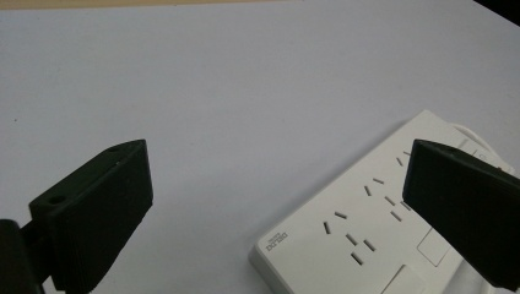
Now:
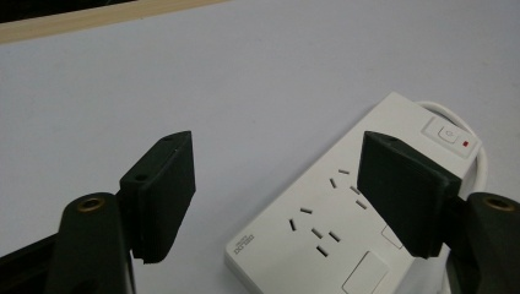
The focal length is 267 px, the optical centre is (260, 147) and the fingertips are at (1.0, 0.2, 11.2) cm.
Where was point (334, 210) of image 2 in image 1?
[368, 218]
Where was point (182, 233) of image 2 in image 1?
[204, 224]
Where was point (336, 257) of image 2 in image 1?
[371, 267]
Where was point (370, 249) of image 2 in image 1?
[406, 263]
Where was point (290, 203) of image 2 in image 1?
[324, 206]
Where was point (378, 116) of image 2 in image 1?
[410, 132]
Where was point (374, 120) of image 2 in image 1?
[407, 135]
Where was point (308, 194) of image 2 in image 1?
[342, 198]
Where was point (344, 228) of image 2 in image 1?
[379, 238]
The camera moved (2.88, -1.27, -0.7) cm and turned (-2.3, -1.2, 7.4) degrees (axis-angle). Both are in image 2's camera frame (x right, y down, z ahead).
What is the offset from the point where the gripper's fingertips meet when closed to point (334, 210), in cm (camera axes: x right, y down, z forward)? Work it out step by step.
Same point in image 1: (368, 218)
Lens distortion: small
Corrected for the turn = (368, 218) rotated by (2.3, 1.2, -7.4) degrees = (381, 192)
Shift in x = 381 - 334 = 47 px
Pixels from centre = 381 - 260 = 121 px
Depth = (focal length * move right - pixels from centre * move ahead) / shift = (267 * 2.88 - 121 * (-0.7)) / 47 = (768.96 - (-84.7)) / 47 = 853.66 / 47 = 18.2 cm
Right of the camera = (x - centre x) * depth / focal length = (334 - 260) * 18.2 / 267 = 5.0 cm
Down from the camera = (y - centre y) * depth / focal length = (210 - 147) * 18.2 / 267 = 4.3 cm
From the fingertips = (right, down, depth) - fingertips = (5.0, 4.3, 18.2) - (1.0, 0.2, 11.2) = (4.0, 4.1, 7.0) cm
If I closed now, would that point be between the fingertips? no
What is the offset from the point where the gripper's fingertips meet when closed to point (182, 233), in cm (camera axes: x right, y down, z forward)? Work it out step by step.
Same point in image 1: (204, 224)
Lens distortion: small
Corrected for the turn = (204, 224) rotated by (2.3, 1.2, -7.4) degrees = (220, 218)
Shift in x = 220 - 182 = 38 px
Pixels from centre = 220 - 260 = -40 px
Depth = (focal length * move right - pixels from centre * move ahead) / shift = (267 * 2.88 - (-40) * (-0.7)) / 38 = (768.96 - 28) / 38 = 740.96 / 38 = 19.5 cm
Right of the camera = (x - centre x) * depth / focal length = (182 - 260) * 19.5 / 267 = -5.7 cm
Down from the camera = (y - centre y) * depth / focal length = (233 - 147) * 19.5 / 267 = 6.3 cm
From the fingertips = (right, down, depth) - fingertips = (-5.7, 6.3, 19.5) - (1.0, 0.2, 11.2) = (-6.7, 6.1, 8.3) cm
If I closed now, would that point be between the fingertips? no
